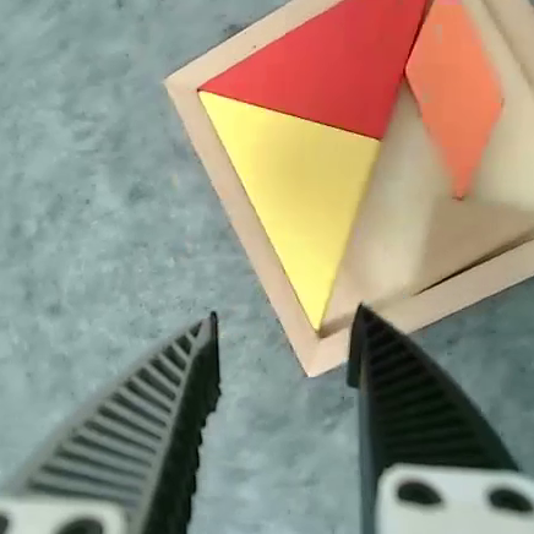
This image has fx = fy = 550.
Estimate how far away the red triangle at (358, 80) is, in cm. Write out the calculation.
Real size: about 4.5 cm
Edges: (320, 14), (386, 127)
Size in the image = sqrt((386 - 320)^2 + (127 - 14)^2) = 131 px
Depth = focal length * real size / size in the image = 550 * 4.5 / 131 = 18.9 cm
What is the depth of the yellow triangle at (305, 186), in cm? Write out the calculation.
Real size: about 4.6 cm
Edges: (256, 211), (376, 152)
Size in the image = sqrt((376 - 256)^2 + (211 - 152)^2) = 134 px
Depth = focal length * real size / size in the image = 550 * 4.6 / 134 = 18.9 cm
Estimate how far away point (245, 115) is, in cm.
19.5
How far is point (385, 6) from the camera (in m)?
0.184
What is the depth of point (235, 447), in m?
0.206
